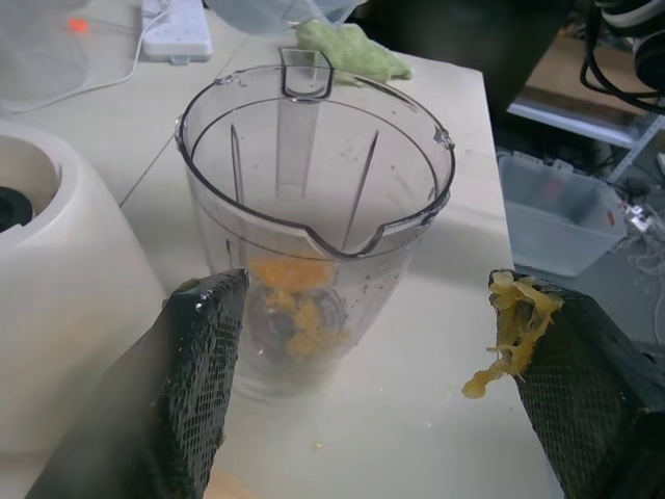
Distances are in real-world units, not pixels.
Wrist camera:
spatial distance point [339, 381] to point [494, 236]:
10 inches.
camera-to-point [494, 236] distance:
17 inches.
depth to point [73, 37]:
19 inches.
